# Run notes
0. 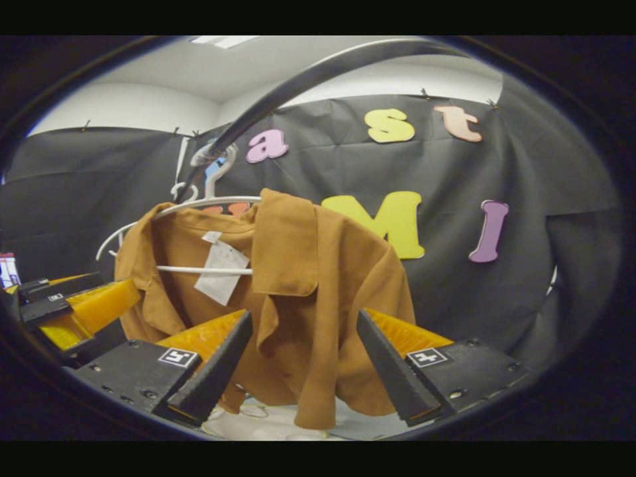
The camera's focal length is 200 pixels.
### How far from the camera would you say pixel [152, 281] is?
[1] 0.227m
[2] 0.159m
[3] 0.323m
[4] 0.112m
[2] 0.159m

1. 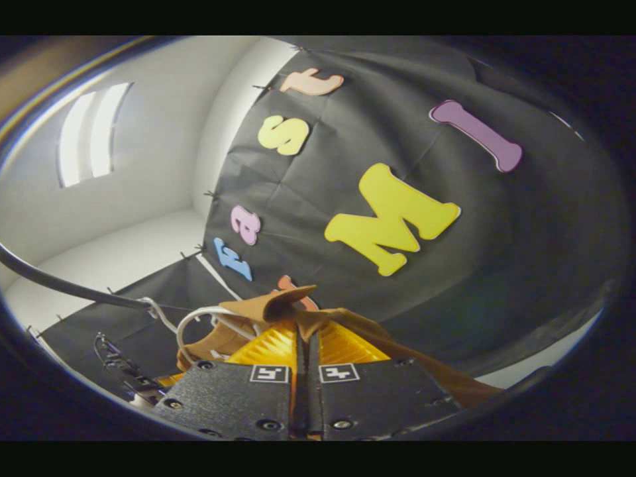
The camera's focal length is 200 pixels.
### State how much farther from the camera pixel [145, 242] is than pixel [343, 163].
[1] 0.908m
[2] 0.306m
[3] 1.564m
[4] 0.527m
[1] 0.908m

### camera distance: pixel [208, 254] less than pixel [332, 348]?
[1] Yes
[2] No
[2] No

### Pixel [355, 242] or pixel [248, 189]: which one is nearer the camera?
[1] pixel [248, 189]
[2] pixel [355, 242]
[2] pixel [355, 242]

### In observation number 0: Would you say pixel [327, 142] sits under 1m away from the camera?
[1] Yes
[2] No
[1] Yes

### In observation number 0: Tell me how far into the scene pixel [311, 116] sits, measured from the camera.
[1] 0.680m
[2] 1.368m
[1] 0.680m

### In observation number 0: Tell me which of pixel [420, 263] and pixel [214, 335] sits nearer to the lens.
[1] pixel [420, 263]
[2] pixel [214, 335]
[2] pixel [214, 335]

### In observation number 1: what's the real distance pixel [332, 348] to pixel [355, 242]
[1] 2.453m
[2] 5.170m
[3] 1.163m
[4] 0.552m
[4] 0.552m

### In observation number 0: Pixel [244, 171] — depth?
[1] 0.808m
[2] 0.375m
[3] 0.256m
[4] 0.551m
[1] 0.808m

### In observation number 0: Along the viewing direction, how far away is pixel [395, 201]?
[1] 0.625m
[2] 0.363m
[1] 0.625m

